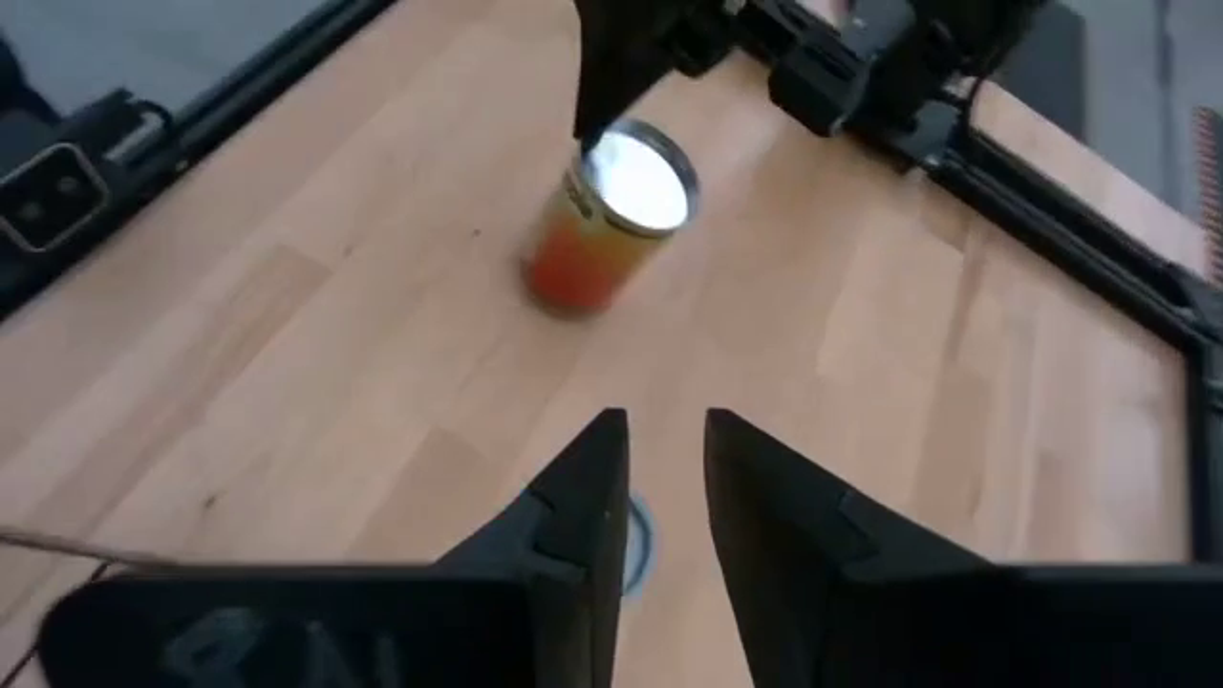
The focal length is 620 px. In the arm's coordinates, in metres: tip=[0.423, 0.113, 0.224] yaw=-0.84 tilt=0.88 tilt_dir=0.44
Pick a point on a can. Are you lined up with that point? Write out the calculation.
Can: at (622, 203)
Going straight down, the gripper lands at: (484, 582)
Error right in the picture ≈ 0.035 m
Error up in the picture ≈ 0.162 m
Picture right, in the arm's axes = (cos(yaw), sin(yaw)) = (cos(-0.84), sin(-0.84)) = (0.667, -0.745)
Picture up, in the arm's axes = (-sin(yaw), cos(yaw)) = (0.745, 0.667)
Move = error right · picture right + error up · picture up = 0.035 · (0.667, -0.745) + 0.162 · (0.745, 0.667) = (0.144, 0.082) m
New position = tip + move = (0.423, 0.113) + (0.144, 0.082) = (0.567, 0.195) m
Length of the move = √(0.144² + 0.082²) = 0.166 m
Lined up (within 0.02 m)? 0.166 ≥ 0.02, so no
